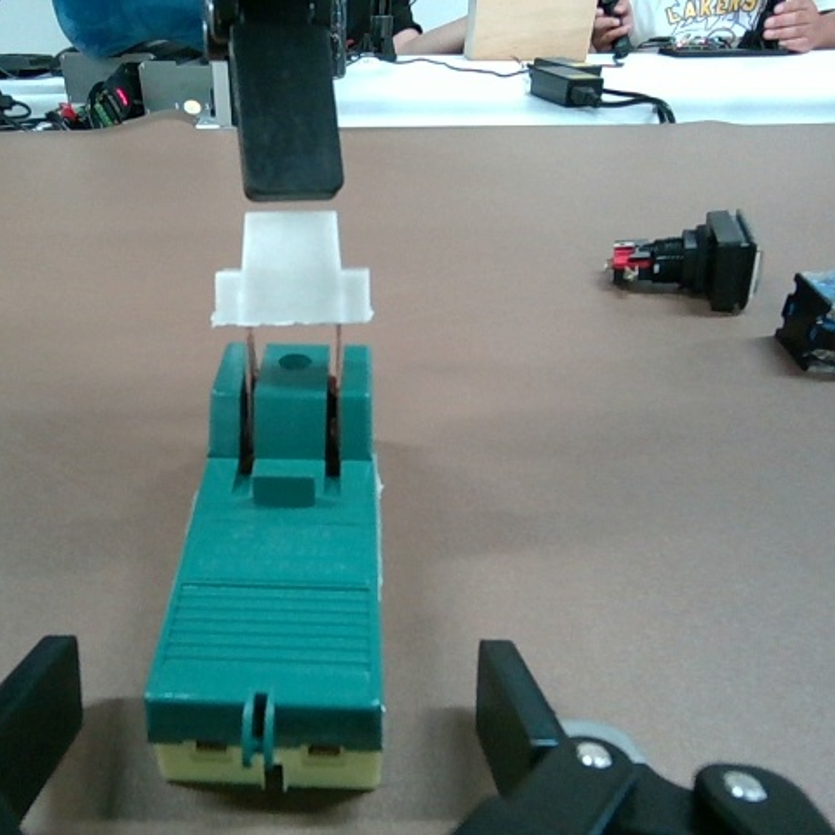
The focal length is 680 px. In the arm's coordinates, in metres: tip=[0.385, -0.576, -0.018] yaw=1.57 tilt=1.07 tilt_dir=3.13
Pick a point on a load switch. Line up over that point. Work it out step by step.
Load switch: at (282, 574)
Spot straight below the gripper: (278, 680)
Offset right in the image: about 0.003 m
Offset up in the image: about -0.001 m
Image right, in the arm's axes = (cos(yaw), sin(yaw)) = (cos(1.57), sin(1.57)) = (0.001, 1.000)
Image up, in the arm's axes = (-sin(yaw), cos(yaw)) = (-1.000, 0.001)
Move = offset right * image right + offset up * image up = 0.003 * (0.001, 1.000) + (-0.001) * (-1.000, 0.001) = (0.001, 0.003) m
Goal = tip + move = (0.385, -0.576) + (0.001, 0.003) = (0.386, -0.573) m
Distance to move = sqrt(0.001^2 + 0.003^2) = 0.003 m
Already lined up (within 0.02 m)? 0.003 < 0.02, so yes
